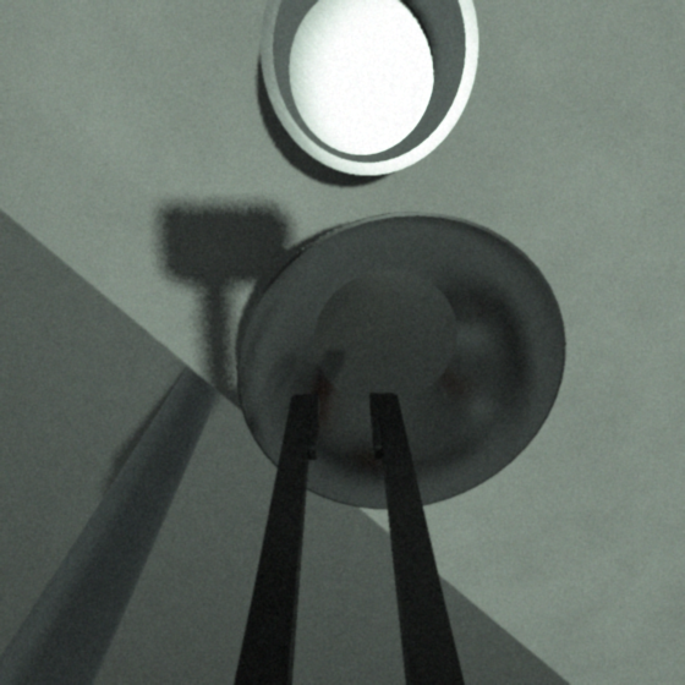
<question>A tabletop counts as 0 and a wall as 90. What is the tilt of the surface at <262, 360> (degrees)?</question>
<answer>Approx. 59°.</answer>
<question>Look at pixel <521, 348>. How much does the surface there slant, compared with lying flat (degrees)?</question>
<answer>Approx. 58°.</answer>
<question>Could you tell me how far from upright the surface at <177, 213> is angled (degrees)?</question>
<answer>Approx. 90°.</answer>
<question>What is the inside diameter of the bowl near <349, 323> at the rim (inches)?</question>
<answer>Approx. 5.2 in.</answer>
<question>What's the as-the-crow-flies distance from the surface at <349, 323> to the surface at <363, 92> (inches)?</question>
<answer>Approx. 3.9 in.</answer>
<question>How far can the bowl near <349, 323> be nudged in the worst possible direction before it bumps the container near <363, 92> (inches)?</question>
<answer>Approx. 0.6 in.</answer>
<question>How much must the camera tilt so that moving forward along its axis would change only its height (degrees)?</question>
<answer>Approx. 23°.</answer>
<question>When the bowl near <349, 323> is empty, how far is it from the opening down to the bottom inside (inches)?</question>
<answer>Approx. 1.8 in.</answer>
